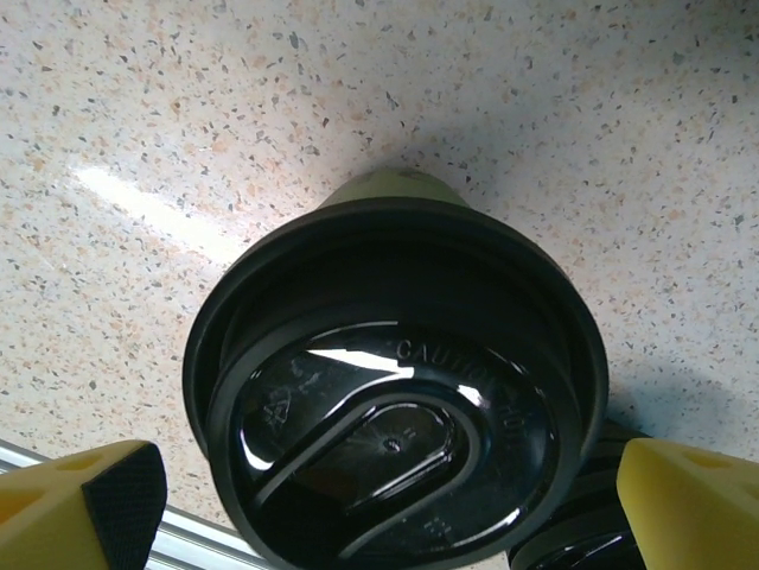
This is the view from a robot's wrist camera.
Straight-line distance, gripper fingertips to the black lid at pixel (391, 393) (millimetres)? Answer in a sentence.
From the fingertips, the distance to the black lid at pixel (391, 393) comes to 21 millimetres.

